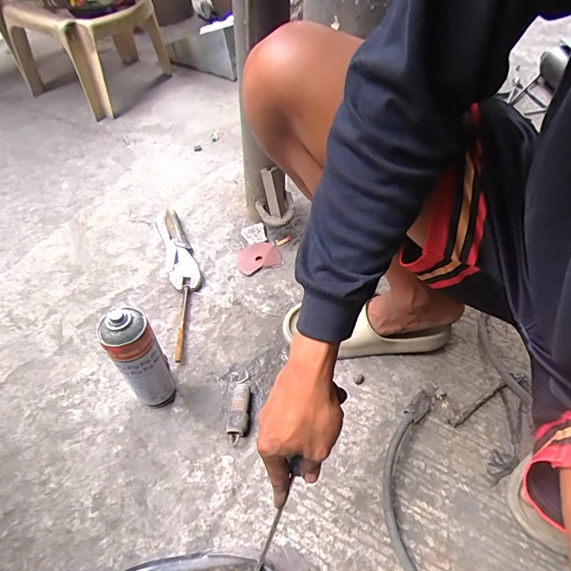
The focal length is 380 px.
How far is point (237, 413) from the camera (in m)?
0.603
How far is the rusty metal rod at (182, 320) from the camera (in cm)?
72.2
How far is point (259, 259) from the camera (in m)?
0.819
